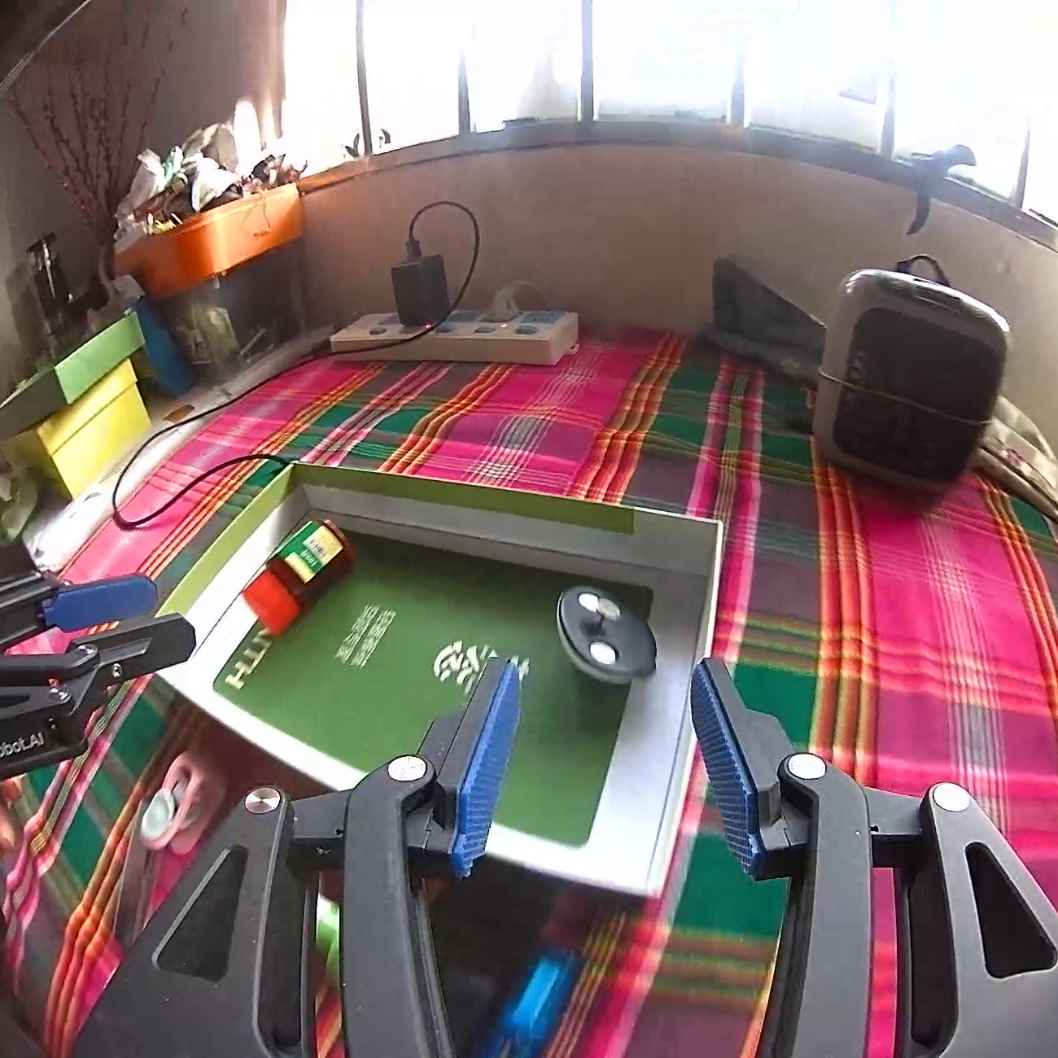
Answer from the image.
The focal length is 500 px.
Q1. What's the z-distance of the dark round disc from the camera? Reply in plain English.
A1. Roughly 7.1 inches.

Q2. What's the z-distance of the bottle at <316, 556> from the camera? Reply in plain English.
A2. Roughly 8.1 inches.

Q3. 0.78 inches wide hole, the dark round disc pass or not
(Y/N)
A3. N

